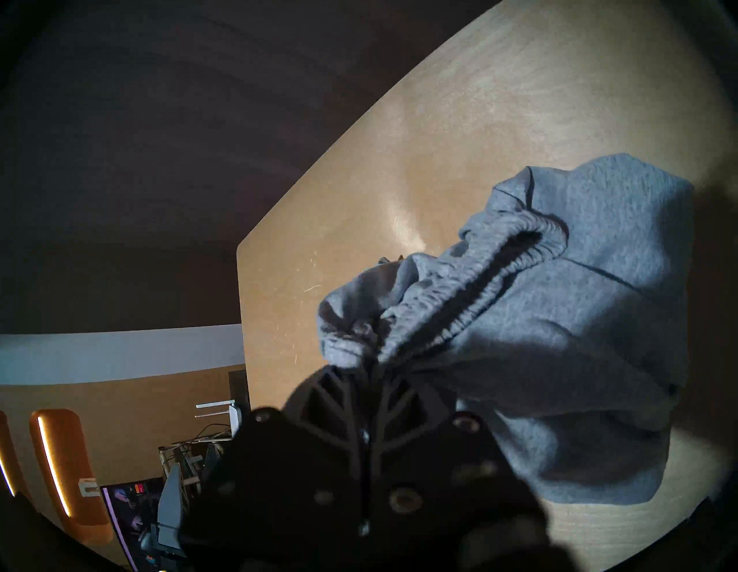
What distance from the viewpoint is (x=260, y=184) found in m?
0.401

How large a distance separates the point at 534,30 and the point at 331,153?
23.3 cm

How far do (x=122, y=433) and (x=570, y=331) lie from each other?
172.4 cm

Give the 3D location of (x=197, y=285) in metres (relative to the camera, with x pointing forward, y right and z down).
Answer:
(1.409, -0.881, 0.015)

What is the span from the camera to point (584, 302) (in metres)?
0.116

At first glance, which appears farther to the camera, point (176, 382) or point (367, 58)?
point (176, 382)

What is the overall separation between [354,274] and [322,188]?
123 millimetres

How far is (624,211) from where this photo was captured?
106mm

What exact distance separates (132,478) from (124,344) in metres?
0.725

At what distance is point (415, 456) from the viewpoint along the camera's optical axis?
61mm

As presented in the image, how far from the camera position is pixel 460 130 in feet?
0.649

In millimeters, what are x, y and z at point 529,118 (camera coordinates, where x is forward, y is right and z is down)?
(160, 104, -104)

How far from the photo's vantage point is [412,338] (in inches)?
4.88

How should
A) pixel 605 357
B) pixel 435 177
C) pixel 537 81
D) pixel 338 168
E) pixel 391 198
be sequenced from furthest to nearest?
pixel 338 168 → pixel 391 198 → pixel 435 177 → pixel 537 81 → pixel 605 357

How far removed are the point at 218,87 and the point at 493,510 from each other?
0.342 meters

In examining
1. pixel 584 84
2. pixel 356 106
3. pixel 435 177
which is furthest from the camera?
pixel 356 106

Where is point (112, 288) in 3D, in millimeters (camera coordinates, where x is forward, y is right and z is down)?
(1160, -1193, 26)

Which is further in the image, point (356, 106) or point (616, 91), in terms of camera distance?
point (356, 106)

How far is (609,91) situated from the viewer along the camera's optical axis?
122 mm

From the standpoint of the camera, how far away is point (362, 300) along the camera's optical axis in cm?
12.8

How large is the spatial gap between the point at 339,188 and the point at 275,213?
17.3 centimetres

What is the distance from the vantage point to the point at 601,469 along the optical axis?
10.0cm

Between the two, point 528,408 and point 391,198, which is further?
point 391,198
